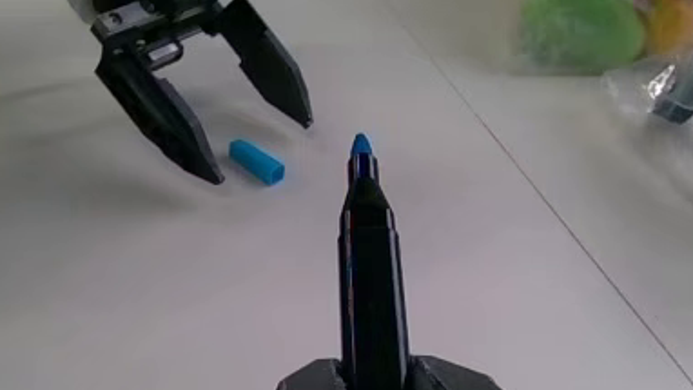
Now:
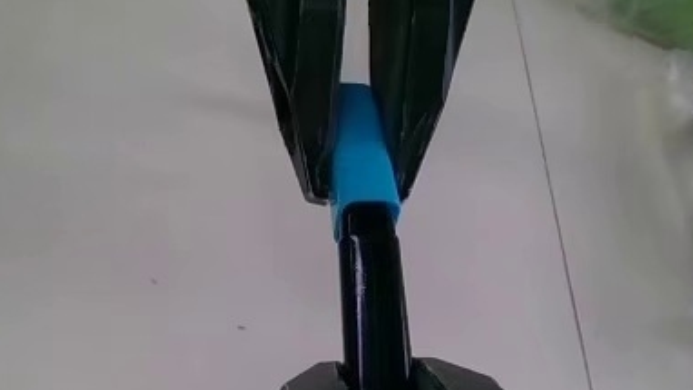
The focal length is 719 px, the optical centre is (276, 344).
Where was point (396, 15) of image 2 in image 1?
moved
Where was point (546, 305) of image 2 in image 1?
[602, 307]
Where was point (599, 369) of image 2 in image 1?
[674, 342]
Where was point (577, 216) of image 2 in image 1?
[591, 228]
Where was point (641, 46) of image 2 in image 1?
[575, 79]
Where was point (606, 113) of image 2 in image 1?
[573, 140]
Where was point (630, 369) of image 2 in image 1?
out of view
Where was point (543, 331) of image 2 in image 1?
[610, 329]
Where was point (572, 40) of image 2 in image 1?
[517, 97]
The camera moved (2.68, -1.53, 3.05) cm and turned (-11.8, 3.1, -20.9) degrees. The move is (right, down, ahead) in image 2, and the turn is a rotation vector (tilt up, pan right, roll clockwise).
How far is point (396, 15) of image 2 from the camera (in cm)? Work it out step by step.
Same point in image 1: it moved, so can't triangulate
Depth ~ 11.5 cm
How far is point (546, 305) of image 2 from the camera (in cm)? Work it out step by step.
Same point in image 1: (602, 307)
Lens distortion: small
Without the rotation = (602, 307) rotated by (11.8, -3.1, 20.9) degrees = (580, 274)
Parallax in x = 580 - 546 = 34 px
Pixels from centre = 580 - 276 = 304 px
Depth = (focal length * move right - pixels from centre * move ahead) / parallax = (719 * 2.68 - 304 * 3.05) / 34 = (1926.92 - 927.2) / 34 = 999.72 / 34 = 29.4 cm
